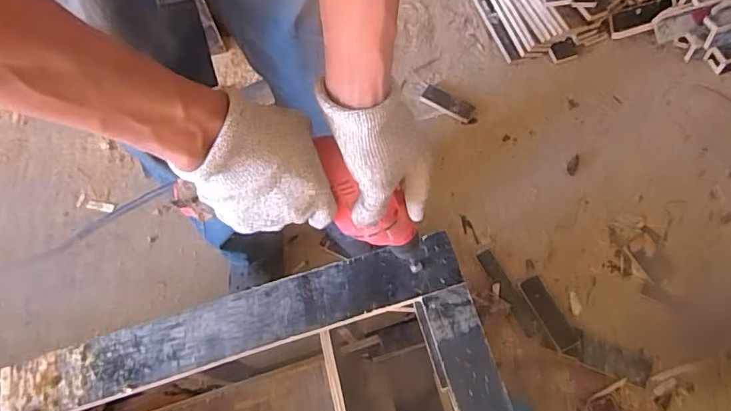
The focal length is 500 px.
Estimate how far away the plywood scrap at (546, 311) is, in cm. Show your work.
Edges: (524, 280), (578, 355)
Real size ≈ 19.2 cm
Size in pixels = √((578 − 524)² + (355 − 280)²) = 92 px
Depth = focal length × real size ÷ size in pixels = 500 × 19.2 ÷ 92 = 104.3 cm
